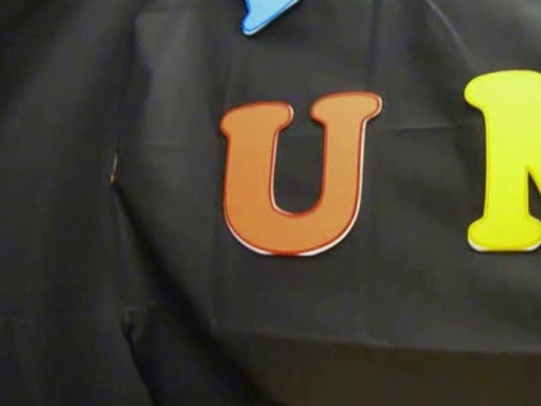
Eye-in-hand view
In this picture, how far from the camera is the spot at pixel (138,340)? Roughly is fine. Reply in plain English. Around 826 millimeters.
How far away does the spot at pixel (142,55) sit from the point where this was shot? Roughly is fine. Reply in plain English. Approximately 880 millimeters.
Guess how far the spot at pixel (146,83) is from the lens. Roughly is fine. Reply in plain English. Roughly 863 millimeters.
Is the spot at pixel (353,120) at less than 450 millimeters from the camera? (yes/no) no
How far into the scene is the spot at pixel (465,48), counting from the camera? Roughly is fine. Reply in plain English. It's roughly 601 millimeters from the lens.
Which of the spot at pixel (166,47) and the spot at pixel (354,84) is at the greater distance from the camera? Reply in plain English. The spot at pixel (166,47) is further away.
